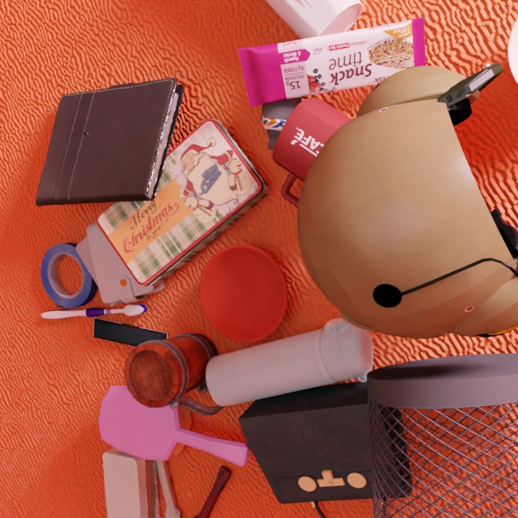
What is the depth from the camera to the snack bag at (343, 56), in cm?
79.3
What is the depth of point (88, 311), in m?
1.030
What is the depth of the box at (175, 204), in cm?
91.1
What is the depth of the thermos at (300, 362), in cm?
87.9
